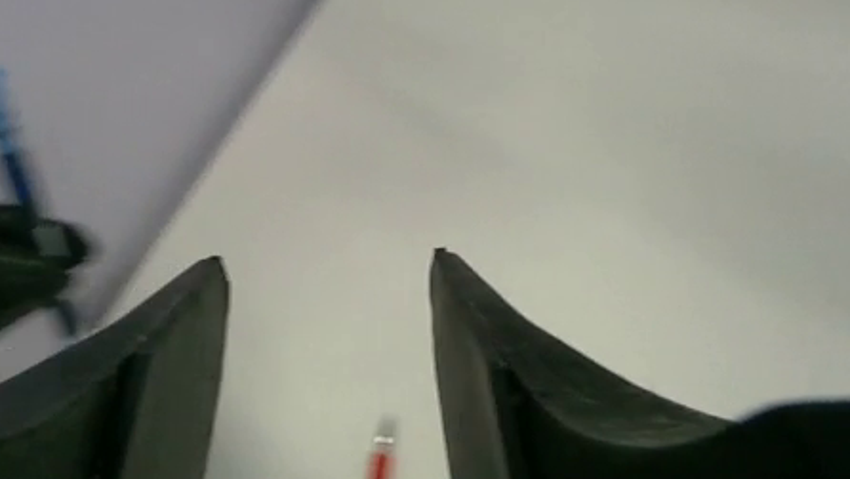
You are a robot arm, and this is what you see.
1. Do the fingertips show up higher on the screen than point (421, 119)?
no
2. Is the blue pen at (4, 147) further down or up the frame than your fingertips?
up
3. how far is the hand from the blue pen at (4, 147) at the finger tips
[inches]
5.5 inches
